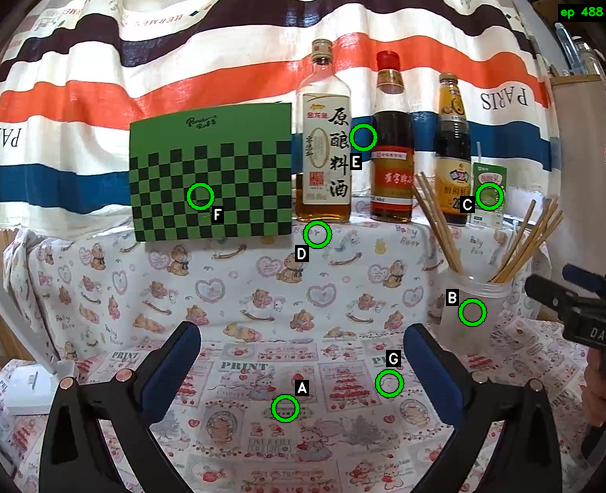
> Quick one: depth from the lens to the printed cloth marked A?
18.6 cm
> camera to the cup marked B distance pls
22.3 cm
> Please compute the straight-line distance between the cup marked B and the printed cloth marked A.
22.9 cm
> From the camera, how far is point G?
21.2 cm
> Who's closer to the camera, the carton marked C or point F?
point F
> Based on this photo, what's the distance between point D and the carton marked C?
31.1 cm
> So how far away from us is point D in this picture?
26.5 cm
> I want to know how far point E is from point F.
22.5 cm
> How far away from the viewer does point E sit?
30.1 cm
